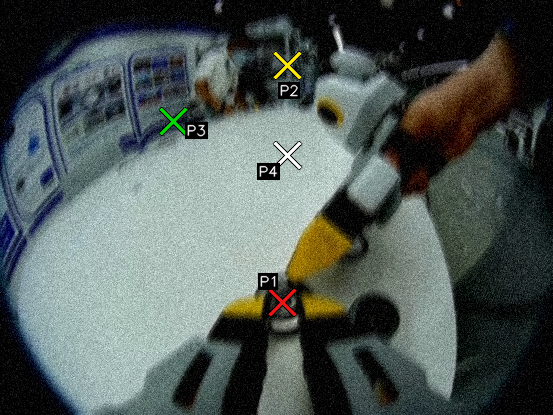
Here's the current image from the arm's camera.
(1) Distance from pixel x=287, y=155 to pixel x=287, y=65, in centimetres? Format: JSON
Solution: {"result_cm": 207.6}
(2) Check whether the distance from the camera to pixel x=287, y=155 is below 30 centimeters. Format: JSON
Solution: {"result": false}
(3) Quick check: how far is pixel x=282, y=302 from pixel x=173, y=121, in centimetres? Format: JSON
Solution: {"result_cm": 271.7}
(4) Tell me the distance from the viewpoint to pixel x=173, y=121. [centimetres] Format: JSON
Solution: {"result_cm": 198.0}
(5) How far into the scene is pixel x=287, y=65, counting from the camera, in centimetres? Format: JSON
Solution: {"result_cm": 168.0}
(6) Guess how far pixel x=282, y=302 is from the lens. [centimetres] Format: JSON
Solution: {"result_cm": 12.5}
